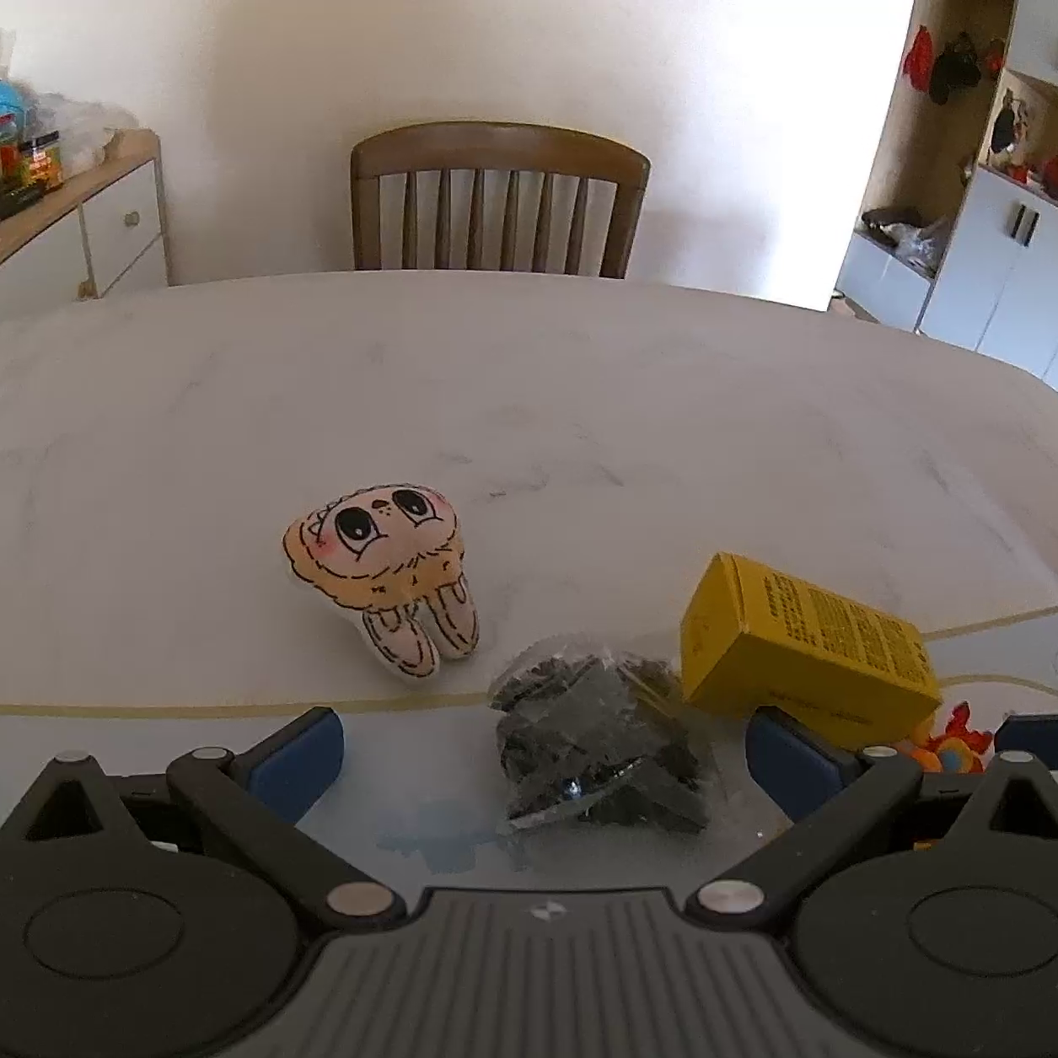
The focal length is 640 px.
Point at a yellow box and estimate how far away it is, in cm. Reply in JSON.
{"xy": [804, 651], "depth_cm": 14.0}
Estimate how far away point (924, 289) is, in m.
2.111
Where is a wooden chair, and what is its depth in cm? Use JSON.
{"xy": [500, 147], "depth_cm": 78.5}
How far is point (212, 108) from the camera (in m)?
0.676
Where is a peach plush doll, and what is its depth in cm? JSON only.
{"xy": [383, 582], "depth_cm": 15.8}
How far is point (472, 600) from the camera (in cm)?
19.4
